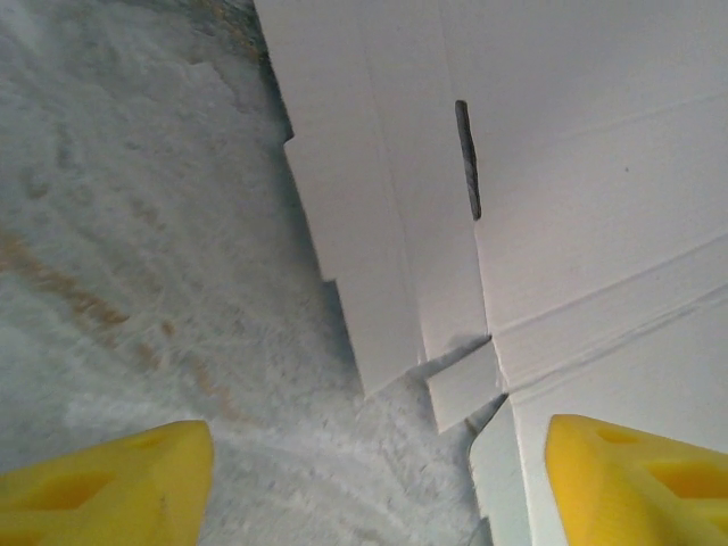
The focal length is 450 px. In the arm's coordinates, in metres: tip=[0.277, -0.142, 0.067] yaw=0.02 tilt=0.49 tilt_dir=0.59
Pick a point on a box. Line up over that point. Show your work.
Box: pixel (582, 107)
Where the gripper would land: (305, 354)
Gap right in the picture ≈ 0.107 m
Gap up in the picture ≈ 0.081 m
Picture right, in the arm's axes = (cos(yaw), sin(yaw)) = (cos(0.02), sin(0.02)) = (1.000, 0.020)
Picture up, in the arm's axes = (-sin(yaw), cos(yaw)) = (-0.020, 1.000)
Move = gap right × picture right + gap up × picture up = 0.107 × (1.000, 0.020) + 0.081 × (-0.020, 1.000) = (0.105, 0.083) m
Target = tip + move = (0.277, -0.142) + (0.105, 0.083) = (0.382, -0.059) m
Length of the move = √(0.105² + 0.083²) = 0.134 m
Lined up before the move (within 0.02 m)? 0.134 ≥ 0.02, so no
